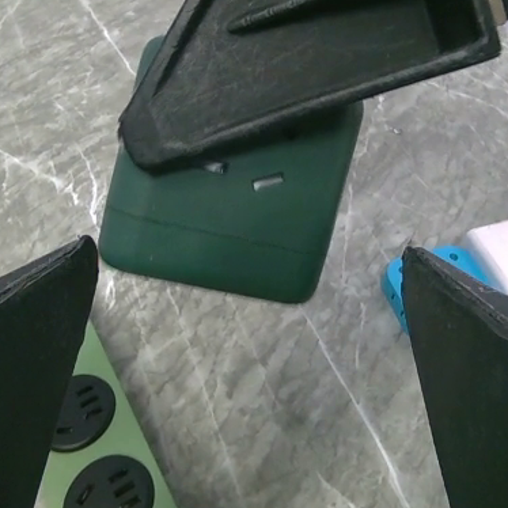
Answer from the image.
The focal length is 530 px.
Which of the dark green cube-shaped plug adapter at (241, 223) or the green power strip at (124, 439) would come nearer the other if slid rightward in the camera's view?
the green power strip
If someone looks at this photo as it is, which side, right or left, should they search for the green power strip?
left
